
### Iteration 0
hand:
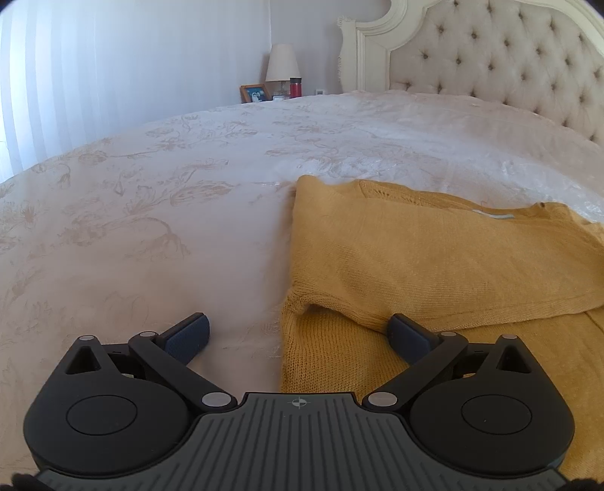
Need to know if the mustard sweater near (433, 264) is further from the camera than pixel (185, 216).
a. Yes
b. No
b.

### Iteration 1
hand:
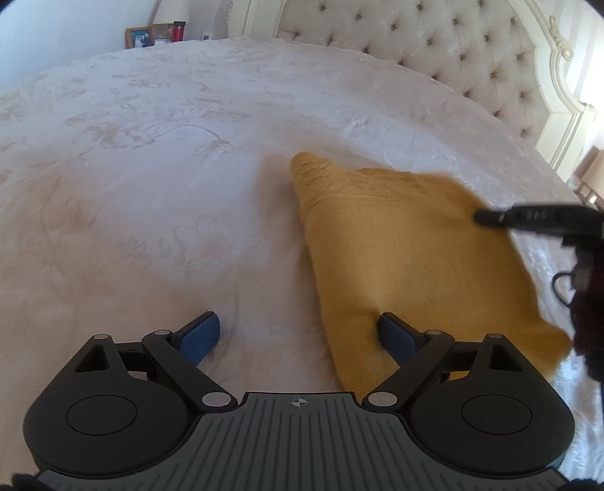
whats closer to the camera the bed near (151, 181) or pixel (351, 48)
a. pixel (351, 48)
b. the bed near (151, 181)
b.
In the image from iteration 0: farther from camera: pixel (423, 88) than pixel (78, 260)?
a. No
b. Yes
b.
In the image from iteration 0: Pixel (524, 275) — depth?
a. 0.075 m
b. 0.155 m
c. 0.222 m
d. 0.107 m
b.
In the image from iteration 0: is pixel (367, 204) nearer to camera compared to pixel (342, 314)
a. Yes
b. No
b.
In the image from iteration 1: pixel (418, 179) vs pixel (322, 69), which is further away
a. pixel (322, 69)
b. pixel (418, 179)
a.
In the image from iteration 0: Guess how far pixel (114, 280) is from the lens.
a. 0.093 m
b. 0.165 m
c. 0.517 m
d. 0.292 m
b.
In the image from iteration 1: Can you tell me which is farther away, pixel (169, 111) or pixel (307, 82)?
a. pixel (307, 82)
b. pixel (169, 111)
a.
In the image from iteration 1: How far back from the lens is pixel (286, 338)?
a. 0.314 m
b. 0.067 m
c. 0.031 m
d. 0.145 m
d.
